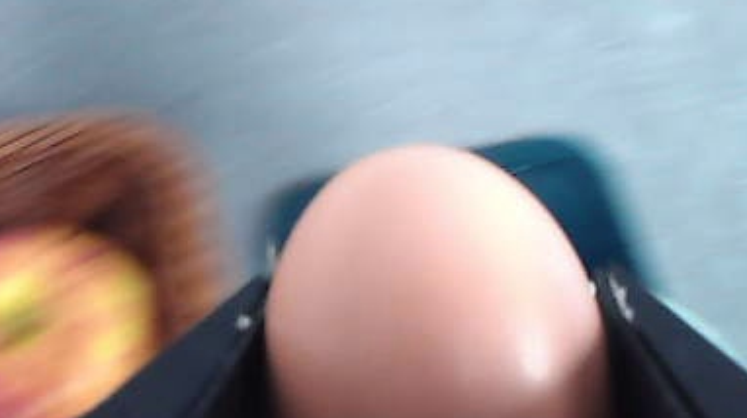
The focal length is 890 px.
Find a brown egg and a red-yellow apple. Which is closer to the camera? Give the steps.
Brown egg: pixel (437, 362), depth ~ 9.6 cm
Red-yellow apple: pixel (16, 333), depth ~ 24.7 cm
Comparison: 9.6 < 24.7
Closer: brown egg
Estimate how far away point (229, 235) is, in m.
0.358
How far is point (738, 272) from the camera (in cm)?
43.1
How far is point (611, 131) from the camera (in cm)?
44.8
